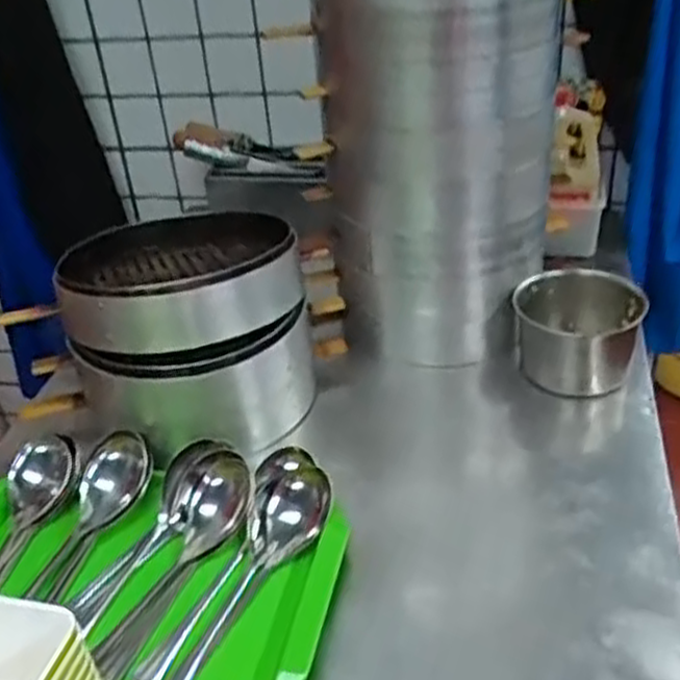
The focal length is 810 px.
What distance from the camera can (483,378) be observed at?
1.012 metres

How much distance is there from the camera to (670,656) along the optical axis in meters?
0.698

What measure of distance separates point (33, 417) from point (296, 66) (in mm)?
588

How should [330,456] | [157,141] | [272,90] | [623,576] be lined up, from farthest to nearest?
[157,141] → [272,90] → [330,456] → [623,576]

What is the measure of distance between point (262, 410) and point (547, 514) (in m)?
0.335

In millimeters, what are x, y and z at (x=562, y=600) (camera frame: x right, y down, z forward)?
(206, 241, 749)

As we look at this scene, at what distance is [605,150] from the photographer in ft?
3.937

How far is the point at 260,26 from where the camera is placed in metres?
1.208

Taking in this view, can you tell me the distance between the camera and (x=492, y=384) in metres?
1.009

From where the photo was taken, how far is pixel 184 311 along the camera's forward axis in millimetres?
852

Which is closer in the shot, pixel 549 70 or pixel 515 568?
pixel 515 568

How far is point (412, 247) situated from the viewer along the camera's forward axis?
3.074 ft

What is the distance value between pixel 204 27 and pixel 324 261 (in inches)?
19.80

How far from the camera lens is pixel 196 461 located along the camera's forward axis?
839 millimetres

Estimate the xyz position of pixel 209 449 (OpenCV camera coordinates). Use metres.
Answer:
(-0.138, 0.116, 0.857)

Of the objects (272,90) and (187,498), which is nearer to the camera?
(187,498)

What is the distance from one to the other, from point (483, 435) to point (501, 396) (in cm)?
5.5

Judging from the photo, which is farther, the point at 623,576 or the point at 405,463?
the point at 405,463

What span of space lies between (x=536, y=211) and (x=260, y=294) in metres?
0.366

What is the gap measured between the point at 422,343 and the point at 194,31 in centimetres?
64.5

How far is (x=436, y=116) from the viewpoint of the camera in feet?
2.762

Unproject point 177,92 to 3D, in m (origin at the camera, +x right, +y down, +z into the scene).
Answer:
(-0.269, -0.410, 1.334)

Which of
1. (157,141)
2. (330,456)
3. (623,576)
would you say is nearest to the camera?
(623,576)
